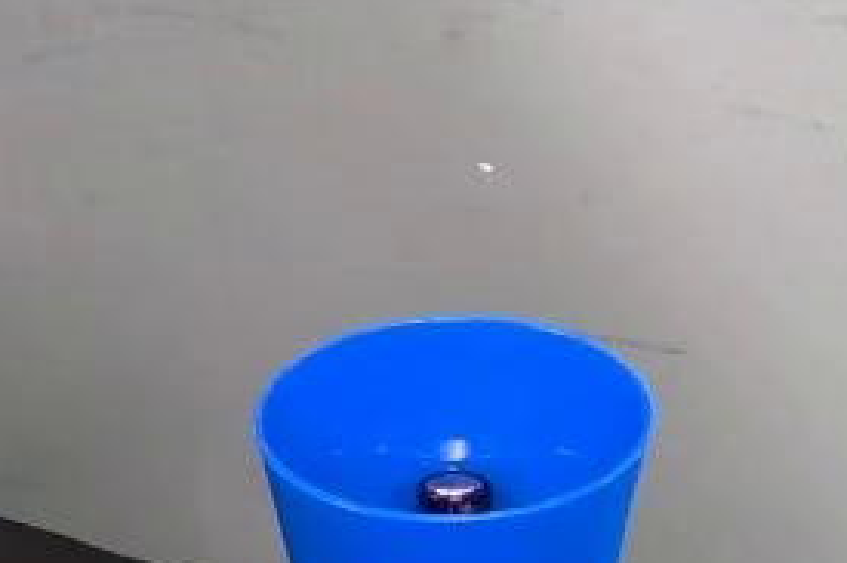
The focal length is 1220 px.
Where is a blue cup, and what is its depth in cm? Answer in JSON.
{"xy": [528, 410], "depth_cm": 22.0}
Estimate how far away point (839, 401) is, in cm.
60.1
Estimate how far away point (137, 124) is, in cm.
71.8
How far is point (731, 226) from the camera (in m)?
0.580
